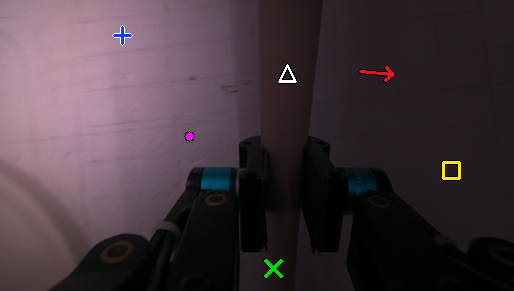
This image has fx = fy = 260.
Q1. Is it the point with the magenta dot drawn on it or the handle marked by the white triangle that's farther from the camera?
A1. Looks like the point with the magenta dot drawn on it.

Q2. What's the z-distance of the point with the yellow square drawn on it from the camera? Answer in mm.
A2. Close to 137 mm.

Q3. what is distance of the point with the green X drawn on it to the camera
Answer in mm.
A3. 92 mm, roughly.

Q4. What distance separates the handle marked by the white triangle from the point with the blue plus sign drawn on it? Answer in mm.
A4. I'd say 116 mm.

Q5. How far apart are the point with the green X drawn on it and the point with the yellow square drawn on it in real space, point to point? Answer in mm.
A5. It's about 110 mm.

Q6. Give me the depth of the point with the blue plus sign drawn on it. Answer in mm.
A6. Maybe 146 mm.

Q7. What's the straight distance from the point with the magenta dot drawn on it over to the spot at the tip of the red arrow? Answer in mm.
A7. Around 113 mm, point to point.

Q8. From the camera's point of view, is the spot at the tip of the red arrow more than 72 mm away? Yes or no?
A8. Yes.

